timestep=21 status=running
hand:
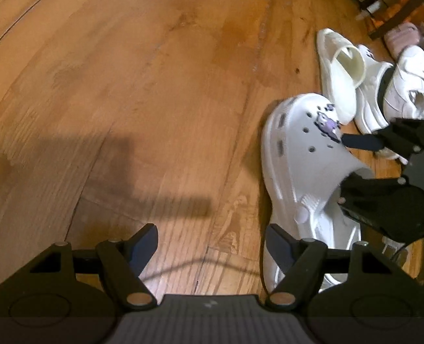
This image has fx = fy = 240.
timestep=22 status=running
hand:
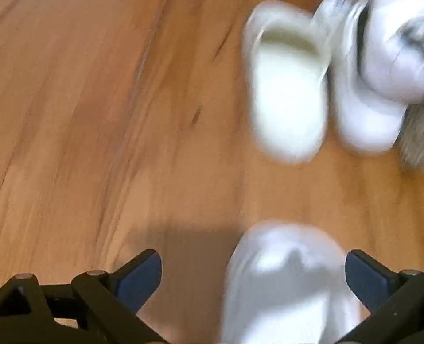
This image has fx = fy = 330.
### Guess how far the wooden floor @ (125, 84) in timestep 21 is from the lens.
The distance between the lens and the wooden floor @ (125, 84) in timestep 21 is 0.24 m.

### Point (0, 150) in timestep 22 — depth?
Point (0, 150) in timestep 22 has a depth from the camera of 0.36 m.

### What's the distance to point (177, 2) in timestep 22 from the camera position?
The range from the camera to point (177, 2) in timestep 22 is 0.54 m.

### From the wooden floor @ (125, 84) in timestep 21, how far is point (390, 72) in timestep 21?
Going straight from the wooden floor @ (125, 84) in timestep 21 to point (390, 72) in timestep 21 covers 0.51 m.

